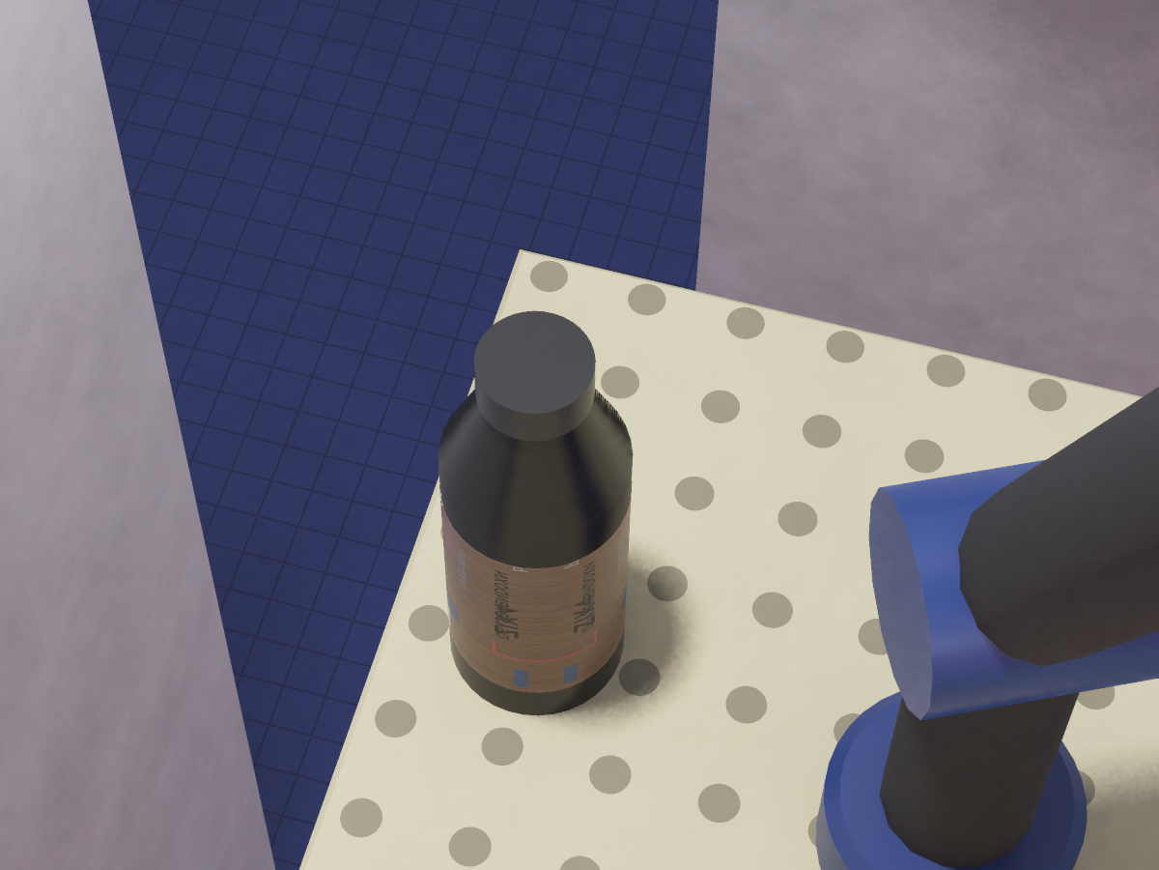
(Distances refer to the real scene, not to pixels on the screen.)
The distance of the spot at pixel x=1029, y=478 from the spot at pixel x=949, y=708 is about 82 millimeters.
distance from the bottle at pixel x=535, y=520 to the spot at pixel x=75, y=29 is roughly 249 millimeters
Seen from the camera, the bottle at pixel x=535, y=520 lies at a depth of 714 millimeters.
